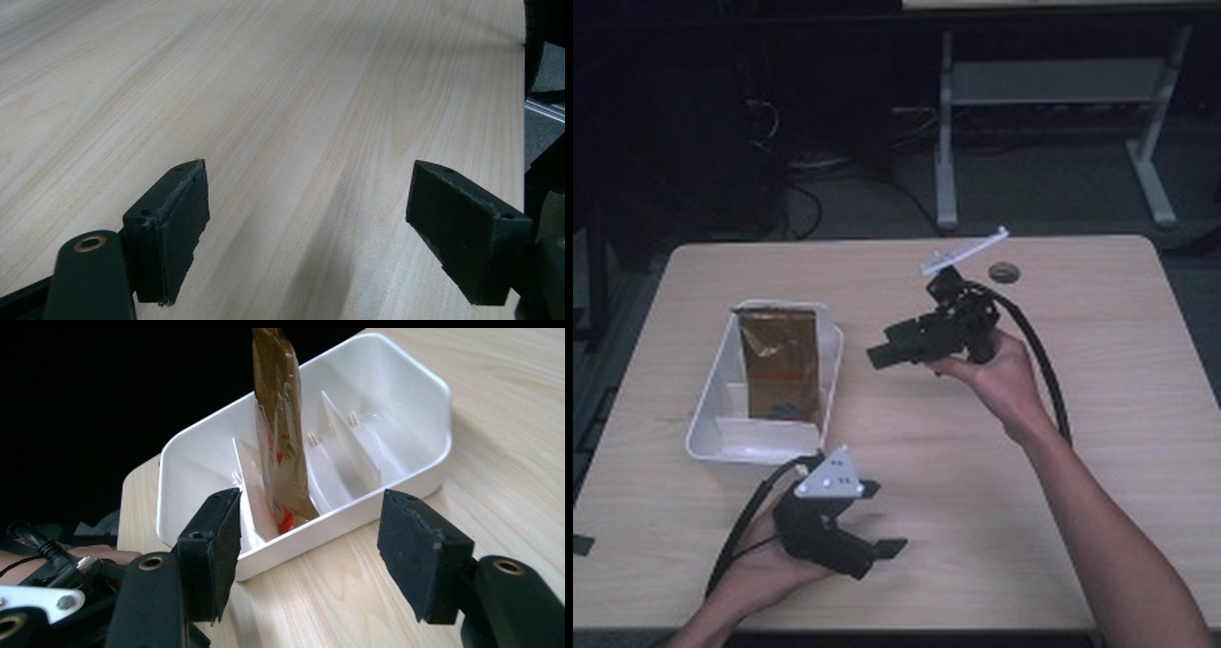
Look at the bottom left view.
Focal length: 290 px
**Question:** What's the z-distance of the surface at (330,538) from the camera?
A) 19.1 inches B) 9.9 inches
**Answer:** B) 9.9 inches

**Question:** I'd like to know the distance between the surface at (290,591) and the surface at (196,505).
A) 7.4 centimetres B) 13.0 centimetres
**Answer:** B) 13.0 centimetres

